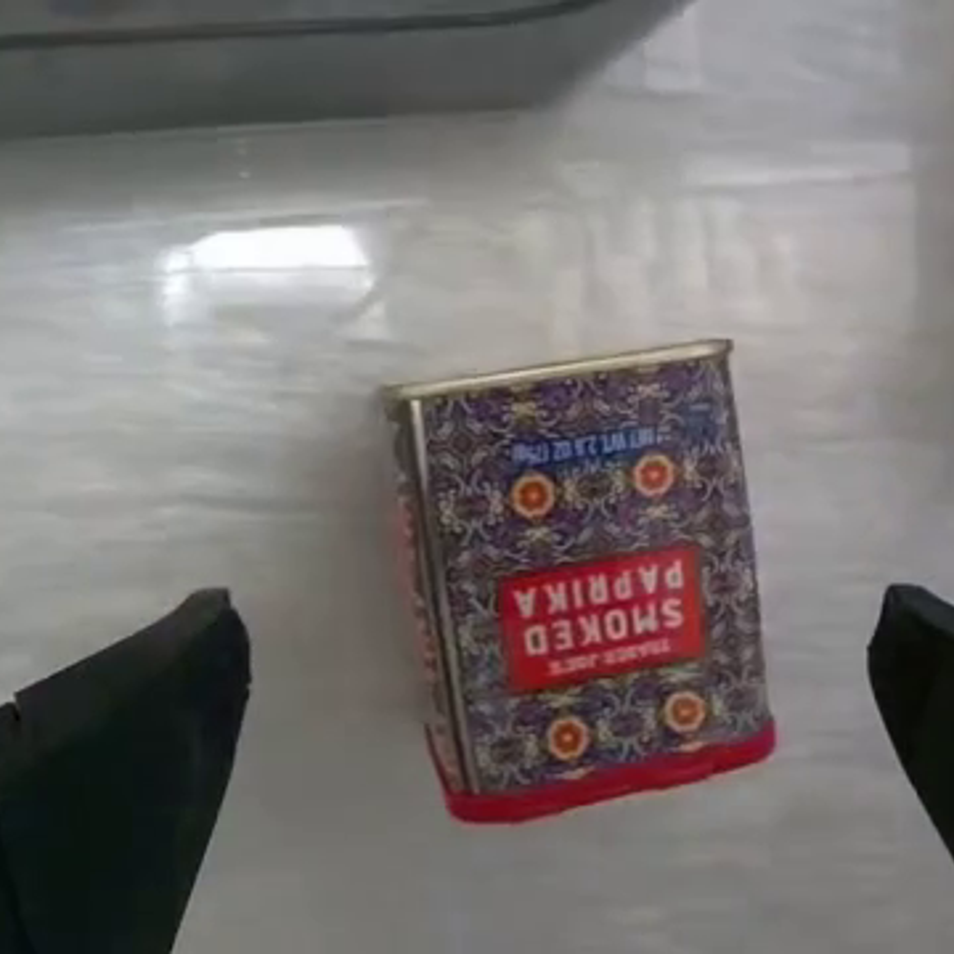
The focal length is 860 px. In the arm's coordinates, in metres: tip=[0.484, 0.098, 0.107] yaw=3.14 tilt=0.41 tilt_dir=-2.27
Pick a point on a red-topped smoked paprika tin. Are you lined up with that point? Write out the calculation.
Red-topped smoked paprika tin: pixel (592, 579)
Where the gripper would land: (470, 585)
Error right in the picture ~ 0.022 m
Error up in the picture ~ 0.000 m
Picture right, in the arm's axes = (cos(yaw), sin(yaw)) = (cos(3.14), sin(3.14)) = (-1.000, 0.002)
Picture up, in the arm's axes = (-sin(yaw), cos(yaw)) = (-0.002, -1.000)
Move = error right * picture right + error up * picture up = 0.022 * (-1.000, 0.002) + 0.000 * (-0.002, -1.000) = (-0.022, 0.000) m
Goal = tip + move = (0.484, 0.098) + (-0.022, 0.000) = (0.462, 0.098) m
Distance to move = sqrt((-0.022)**2 + 0.000**2) = 0.022 m
Lined up (within 0.02 m)? 0.022 >= 0.02, so no
